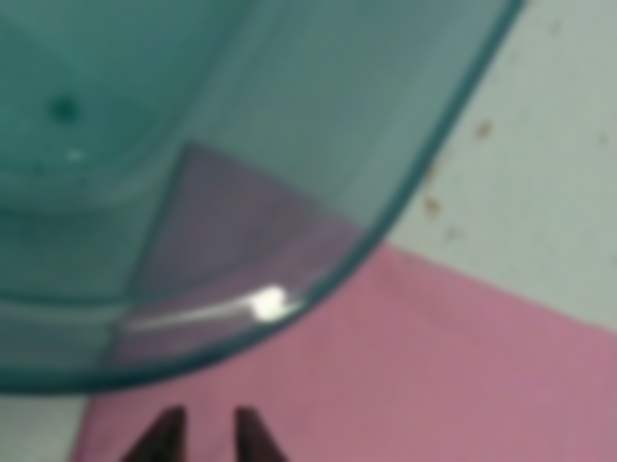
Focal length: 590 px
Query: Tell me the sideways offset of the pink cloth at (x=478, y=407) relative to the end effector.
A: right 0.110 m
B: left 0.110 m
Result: A
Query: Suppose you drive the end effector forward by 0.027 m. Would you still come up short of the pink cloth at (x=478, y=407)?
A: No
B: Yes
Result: B
